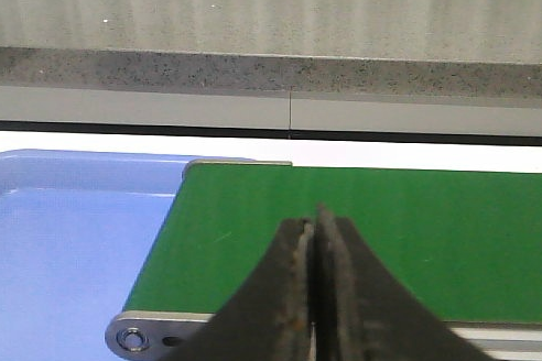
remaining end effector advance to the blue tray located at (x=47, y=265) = 233 mm
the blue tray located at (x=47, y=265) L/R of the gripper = Left
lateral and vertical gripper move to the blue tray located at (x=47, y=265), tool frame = 181 mm left, 151 mm down
